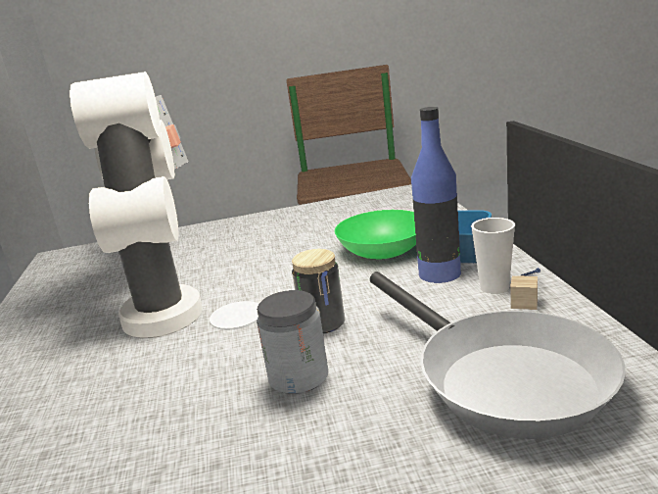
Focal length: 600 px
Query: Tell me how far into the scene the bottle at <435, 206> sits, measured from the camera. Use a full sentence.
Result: The depth of the bottle at <435, 206> is 100.8 cm.
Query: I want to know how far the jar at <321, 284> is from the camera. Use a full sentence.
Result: Along the camera's viewing axis, the jar at <321, 284> is 91.4 cm out.
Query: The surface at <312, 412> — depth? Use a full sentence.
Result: The camera sees the surface at <312, 412> at a depth of 77.3 cm.
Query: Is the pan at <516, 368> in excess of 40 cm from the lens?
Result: yes
